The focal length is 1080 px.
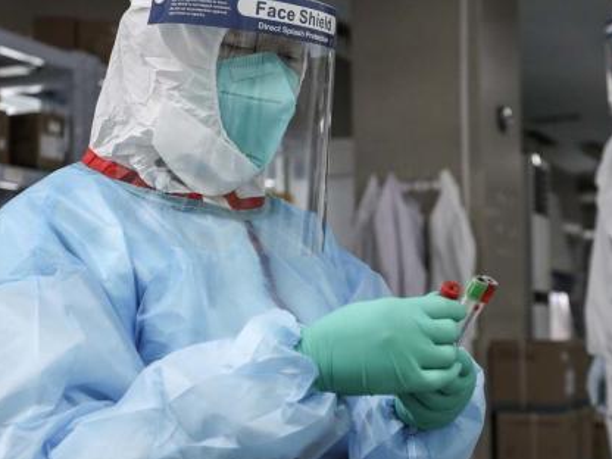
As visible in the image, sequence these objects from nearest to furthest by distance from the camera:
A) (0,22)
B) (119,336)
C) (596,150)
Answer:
(119,336)
(0,22)
(596,150)

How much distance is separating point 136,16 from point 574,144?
410 inches

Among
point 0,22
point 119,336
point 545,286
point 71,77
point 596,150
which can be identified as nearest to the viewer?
point 119,336

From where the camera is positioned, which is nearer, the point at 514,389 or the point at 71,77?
the point at 71,77

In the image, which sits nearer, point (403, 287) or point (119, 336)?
point (119, 336)

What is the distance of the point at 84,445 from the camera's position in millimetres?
1117

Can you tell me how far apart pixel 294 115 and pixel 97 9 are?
13.5 feet

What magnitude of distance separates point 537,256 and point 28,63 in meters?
5.60

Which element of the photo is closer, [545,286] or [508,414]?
[508,414]

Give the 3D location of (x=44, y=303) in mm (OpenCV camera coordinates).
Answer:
(-281, 83, 1227)

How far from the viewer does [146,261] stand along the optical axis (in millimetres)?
1402

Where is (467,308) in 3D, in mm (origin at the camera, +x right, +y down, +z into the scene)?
(189, 92, 1255)

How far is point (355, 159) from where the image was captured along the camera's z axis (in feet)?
17.4

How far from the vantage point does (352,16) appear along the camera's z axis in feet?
18.1

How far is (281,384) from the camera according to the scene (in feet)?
3.73

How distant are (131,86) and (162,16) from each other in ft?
0.41

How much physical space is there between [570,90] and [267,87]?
7.92 m

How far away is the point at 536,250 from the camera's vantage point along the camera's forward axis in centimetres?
854

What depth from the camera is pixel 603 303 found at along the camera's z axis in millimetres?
3278

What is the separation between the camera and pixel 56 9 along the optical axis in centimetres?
515

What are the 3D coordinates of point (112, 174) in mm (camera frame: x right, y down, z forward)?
(-256, -72, 1511)

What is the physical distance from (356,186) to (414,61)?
66 centimetres

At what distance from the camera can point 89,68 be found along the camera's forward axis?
13.2 feet
